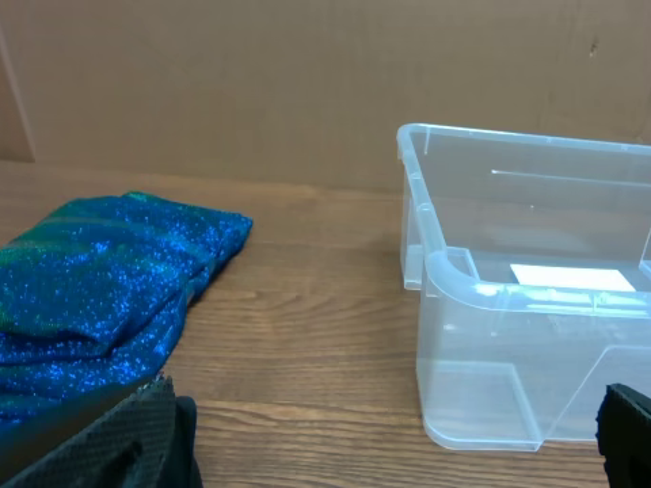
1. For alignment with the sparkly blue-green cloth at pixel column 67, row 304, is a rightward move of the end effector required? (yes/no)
no
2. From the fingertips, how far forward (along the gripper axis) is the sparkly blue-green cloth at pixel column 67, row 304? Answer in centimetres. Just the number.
17
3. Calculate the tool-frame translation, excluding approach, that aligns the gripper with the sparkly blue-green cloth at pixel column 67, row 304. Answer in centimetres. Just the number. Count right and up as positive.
-21, -9
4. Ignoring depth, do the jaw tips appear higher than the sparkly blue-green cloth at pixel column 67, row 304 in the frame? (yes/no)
no
